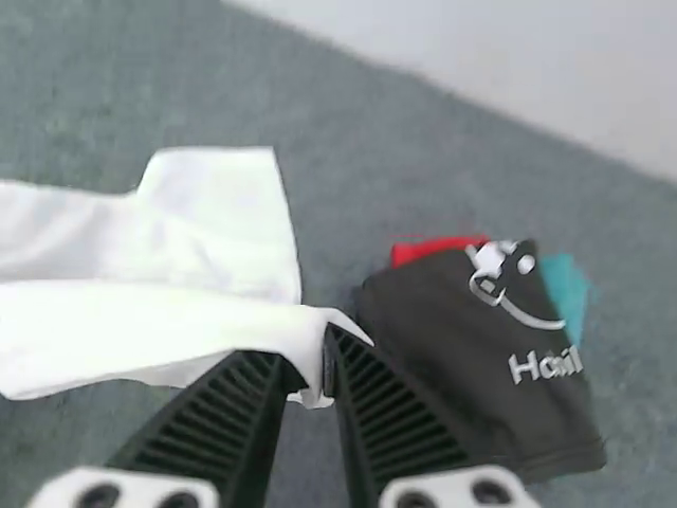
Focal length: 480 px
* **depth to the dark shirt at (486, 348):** 34.1 centimetres
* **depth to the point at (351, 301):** 38.6 centimetres
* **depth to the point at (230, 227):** 37.9 centimetres
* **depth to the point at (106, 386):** 31.2 centimetres
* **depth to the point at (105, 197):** 35.6 centimetres
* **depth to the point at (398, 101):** 48.7 centimetres
